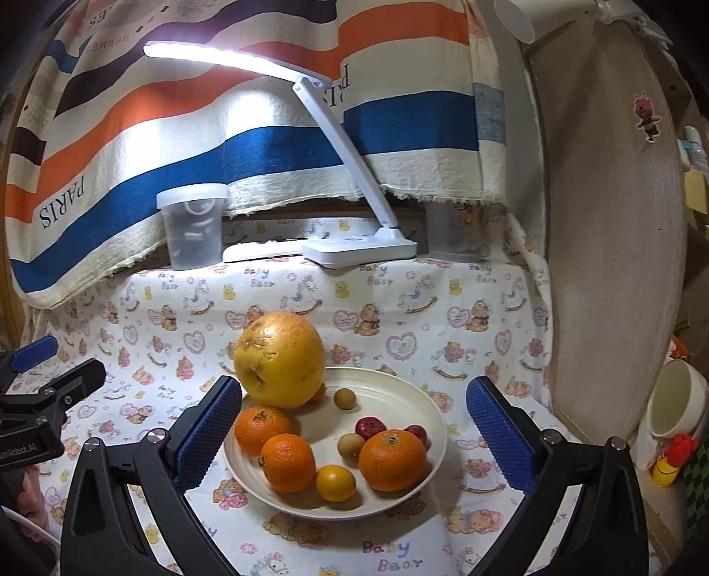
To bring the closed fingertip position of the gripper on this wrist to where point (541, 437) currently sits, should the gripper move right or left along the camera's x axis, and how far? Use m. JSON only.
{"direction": "right", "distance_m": 0.056}

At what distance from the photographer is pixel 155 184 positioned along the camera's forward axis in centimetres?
28.2

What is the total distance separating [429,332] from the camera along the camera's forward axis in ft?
1.004

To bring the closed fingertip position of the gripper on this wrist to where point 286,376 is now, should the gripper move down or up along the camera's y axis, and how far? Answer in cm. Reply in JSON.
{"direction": "down", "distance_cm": 2.7}

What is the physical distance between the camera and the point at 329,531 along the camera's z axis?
13.4 cm

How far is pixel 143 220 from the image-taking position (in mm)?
281

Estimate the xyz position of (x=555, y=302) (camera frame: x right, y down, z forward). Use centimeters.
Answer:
(25.0, 0.5, 27.0)

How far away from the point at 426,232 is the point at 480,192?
11.7 centimetres

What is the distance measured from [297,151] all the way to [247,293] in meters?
0.205

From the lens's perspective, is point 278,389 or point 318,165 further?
point 318,165

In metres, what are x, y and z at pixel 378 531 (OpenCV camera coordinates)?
(0.016, 0.157, 0.134)

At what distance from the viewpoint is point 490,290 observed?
0.983 ft

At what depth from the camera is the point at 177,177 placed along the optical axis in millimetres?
316

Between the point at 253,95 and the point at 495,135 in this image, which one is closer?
the point at 495,135

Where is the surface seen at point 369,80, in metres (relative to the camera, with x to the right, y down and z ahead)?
(0.017, -0.245, 0.232)

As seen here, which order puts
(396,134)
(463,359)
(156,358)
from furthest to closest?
(156,358) > (463,359) > (396,134)

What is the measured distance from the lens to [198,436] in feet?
0.224

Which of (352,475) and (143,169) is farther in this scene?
(143,169)

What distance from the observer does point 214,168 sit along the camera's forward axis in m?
0.330

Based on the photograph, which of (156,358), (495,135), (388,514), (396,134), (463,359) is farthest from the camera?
(156,358)

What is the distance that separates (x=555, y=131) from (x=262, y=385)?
0.436m

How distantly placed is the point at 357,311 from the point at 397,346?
6.2 cm

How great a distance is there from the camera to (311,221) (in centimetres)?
39.3

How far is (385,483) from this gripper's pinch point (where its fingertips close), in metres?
0.094

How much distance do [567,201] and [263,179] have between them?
37.5 cm

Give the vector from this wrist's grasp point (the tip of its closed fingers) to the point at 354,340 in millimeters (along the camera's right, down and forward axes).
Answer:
(-1, 12, 182)

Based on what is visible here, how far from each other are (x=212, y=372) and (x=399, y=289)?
256 millimetres
